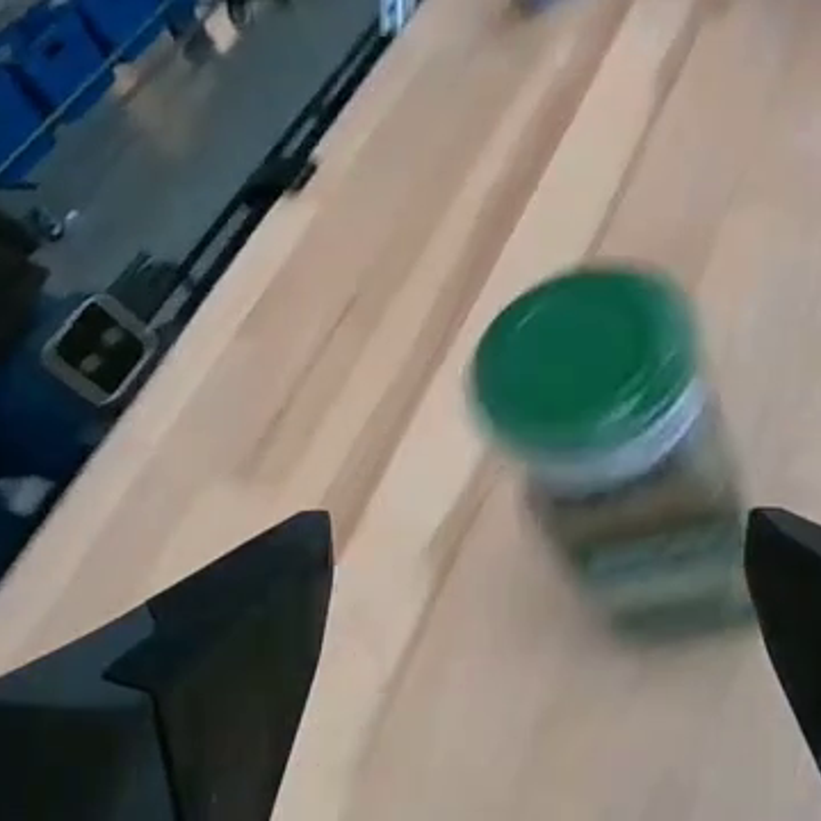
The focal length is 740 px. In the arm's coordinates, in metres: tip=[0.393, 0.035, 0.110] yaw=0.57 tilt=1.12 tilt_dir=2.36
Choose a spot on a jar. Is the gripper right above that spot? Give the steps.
Jar: pixel (614, 448)
Where the gripper would land: (688, 758)
Offset right in the picture: about 0.011 m (measured parallel to the ground, though from here the point appears left of the landing spot)
Offset up in the picture: about 0.023 m
Picture right, in the arm's axes = (cos(yaw), sin(yaw)) = (cos(0.57), sin(0.57)) = (0.842, 0.540)
Picture up, in the arm's axes = (-sin(yaw), cos(yaw)) = (-0.540, 0.842)
Move = offset right * picture right + offset up * picture up = 0.011 * (0.842, 0.540) + 0.023 * (-0.540, 0.842) = (-0.003, 0.025) m
Goal = tip + move = (0.393, 0.035) + (-0.003, 0.025) = (0.390, 0.060) m
Length of the move = sqrt((-0.003)^2 + 0.025^2) = 0.025 m
Lined up (within 0.02 m)? 0.025 >= 0.02, so no
